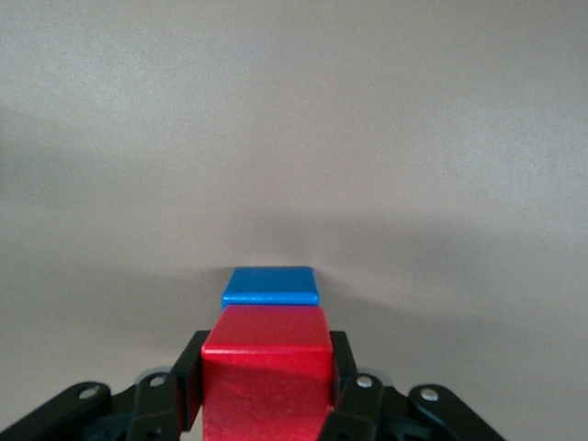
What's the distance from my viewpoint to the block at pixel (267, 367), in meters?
approximately 0.131 meters
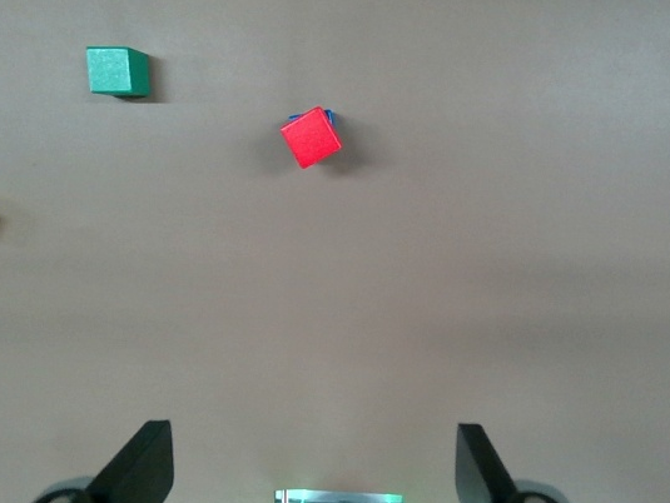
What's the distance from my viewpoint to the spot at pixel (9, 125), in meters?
approximately 0.622 meters
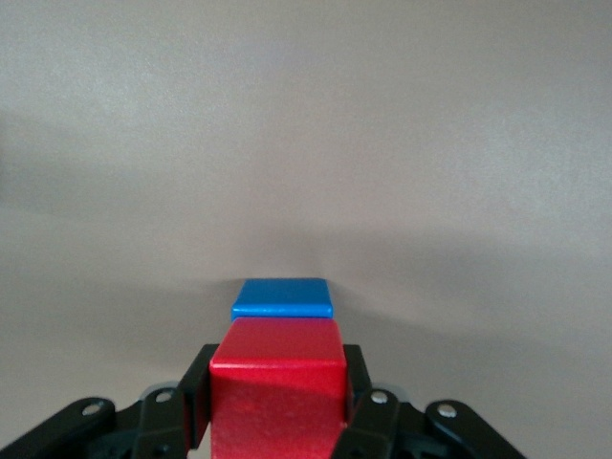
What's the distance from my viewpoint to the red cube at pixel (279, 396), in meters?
approximately 0.132 meters
